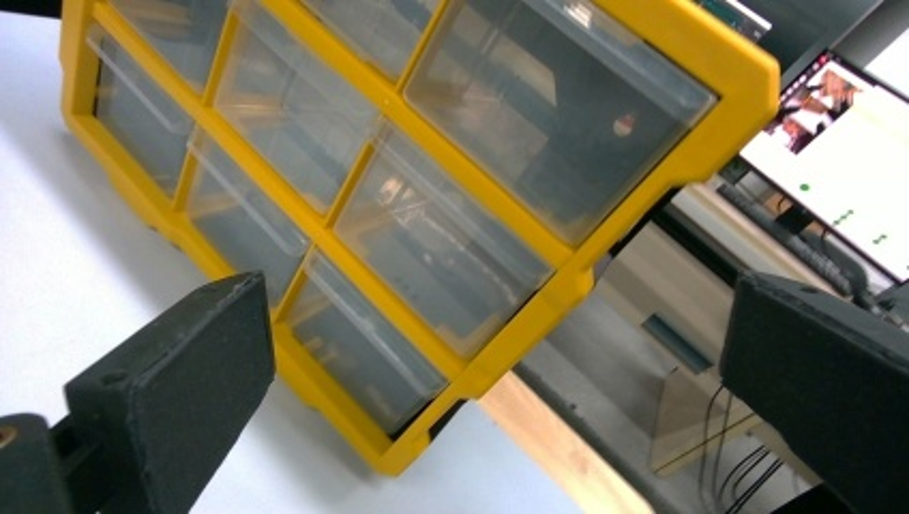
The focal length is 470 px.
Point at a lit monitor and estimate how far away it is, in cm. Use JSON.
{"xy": [847, 138], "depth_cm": 126.8}
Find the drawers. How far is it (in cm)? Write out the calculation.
Location: (429, 215)
Opposite edges: (362, 177), (511, 316)
Size in the image = √((511 - 362)² + (316 - 177)²) = 204 px
Actual size ≈ 11.4 cm
Depth = focal length · actual size / size in the image = 470 · 11.4 / 204 = 26.3 cm
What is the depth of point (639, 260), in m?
1.33
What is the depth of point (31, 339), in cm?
26.5
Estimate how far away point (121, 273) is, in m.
0.32
